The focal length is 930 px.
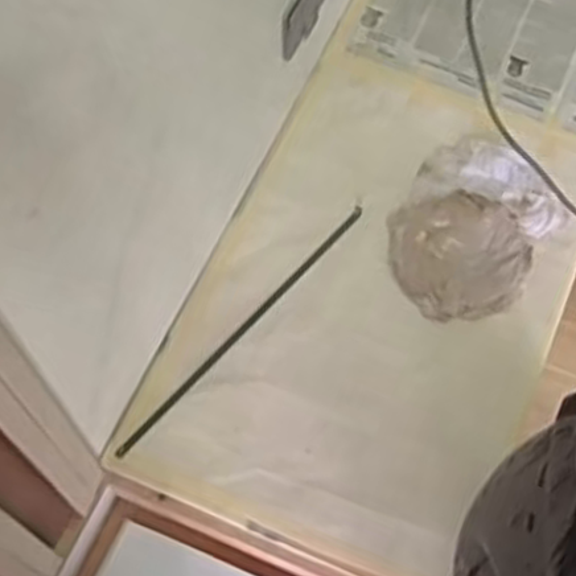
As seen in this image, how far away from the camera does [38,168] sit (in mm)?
708

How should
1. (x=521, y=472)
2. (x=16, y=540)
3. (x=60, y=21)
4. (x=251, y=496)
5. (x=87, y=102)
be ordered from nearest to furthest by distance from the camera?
(x=521, y=472) → (x=60, y=21) → (x=87, y=102) → (x=16, y=540) → (x=251, y=496)

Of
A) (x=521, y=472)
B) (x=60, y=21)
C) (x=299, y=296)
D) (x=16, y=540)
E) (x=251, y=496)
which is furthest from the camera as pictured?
(x=299, y=296)

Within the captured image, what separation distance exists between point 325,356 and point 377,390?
7.4 cm

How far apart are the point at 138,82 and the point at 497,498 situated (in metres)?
0.517

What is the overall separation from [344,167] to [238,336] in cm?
27.1

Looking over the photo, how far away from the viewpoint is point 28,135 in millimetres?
683

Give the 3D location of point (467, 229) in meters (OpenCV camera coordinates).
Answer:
(0.222, -0.073, 1.153)

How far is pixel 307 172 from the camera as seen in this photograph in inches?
48.16

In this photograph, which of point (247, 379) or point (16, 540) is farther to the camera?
point (247, 379)

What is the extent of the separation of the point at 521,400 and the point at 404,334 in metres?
0.157

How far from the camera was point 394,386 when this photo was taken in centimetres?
108.6

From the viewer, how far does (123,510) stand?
1.079m

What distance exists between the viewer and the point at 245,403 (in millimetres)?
1081

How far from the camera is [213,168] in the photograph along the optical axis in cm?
110.4

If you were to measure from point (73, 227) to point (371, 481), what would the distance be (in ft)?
1.486

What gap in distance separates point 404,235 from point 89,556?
20.99 inches

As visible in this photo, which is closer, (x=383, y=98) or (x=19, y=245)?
(x=19, y=245)

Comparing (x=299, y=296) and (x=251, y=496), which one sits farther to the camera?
(x=299, y=296)

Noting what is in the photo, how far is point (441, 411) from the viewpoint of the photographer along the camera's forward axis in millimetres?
1069

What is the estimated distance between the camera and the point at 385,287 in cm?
114.3

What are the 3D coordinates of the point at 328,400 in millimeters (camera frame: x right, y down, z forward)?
(47, 131, 1081)

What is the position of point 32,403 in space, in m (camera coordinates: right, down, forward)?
(-0.215, 0.098, 0.795)
